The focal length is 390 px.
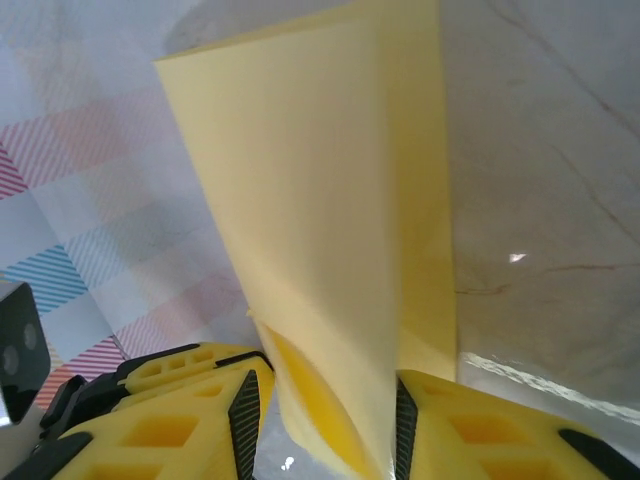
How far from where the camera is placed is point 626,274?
0.062 m

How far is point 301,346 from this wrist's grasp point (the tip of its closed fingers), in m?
0.051

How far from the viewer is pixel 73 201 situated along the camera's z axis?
33.9cm

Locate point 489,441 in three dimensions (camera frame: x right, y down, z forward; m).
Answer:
(0.031, 0.036, 0.070)

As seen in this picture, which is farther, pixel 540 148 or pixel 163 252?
pixel 163 252

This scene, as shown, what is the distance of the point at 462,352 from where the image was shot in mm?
96

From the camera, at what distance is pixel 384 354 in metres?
0.114

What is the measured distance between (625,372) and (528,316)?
18 mm

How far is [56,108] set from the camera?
0.241 meters

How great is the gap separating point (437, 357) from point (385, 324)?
1.6 centimetres

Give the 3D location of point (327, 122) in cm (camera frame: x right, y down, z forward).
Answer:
(0.3, -2.7, 8.8)

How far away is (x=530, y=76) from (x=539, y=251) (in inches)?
1.19

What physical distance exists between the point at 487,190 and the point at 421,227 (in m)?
0.018

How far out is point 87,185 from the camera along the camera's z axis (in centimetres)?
27.7

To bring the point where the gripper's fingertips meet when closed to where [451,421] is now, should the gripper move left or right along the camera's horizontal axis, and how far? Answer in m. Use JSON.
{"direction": "right", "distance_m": 0.022}

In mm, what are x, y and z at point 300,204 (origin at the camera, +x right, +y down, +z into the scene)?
(-4, -10, 107)

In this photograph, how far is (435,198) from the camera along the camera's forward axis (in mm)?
80

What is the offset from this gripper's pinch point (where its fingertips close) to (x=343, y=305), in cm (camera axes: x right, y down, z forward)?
(0.7, -1.6, 2.3)

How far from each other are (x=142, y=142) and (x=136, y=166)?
2.3 centimetres

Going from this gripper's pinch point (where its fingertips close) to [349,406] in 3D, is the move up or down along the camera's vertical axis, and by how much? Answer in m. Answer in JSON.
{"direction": "down", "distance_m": 0.026}

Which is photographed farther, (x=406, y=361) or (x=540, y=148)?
(x=406, y=361)

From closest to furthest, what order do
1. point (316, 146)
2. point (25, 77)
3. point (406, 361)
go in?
1. point (316, 146)
2. point (406, 361)
3. point (25, 77)

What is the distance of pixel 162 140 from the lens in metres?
0.157

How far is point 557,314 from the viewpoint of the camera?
74mm

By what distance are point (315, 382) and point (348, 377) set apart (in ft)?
0.070

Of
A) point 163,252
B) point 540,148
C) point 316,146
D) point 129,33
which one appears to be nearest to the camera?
point 540,148

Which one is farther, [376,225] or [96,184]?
[96,184]
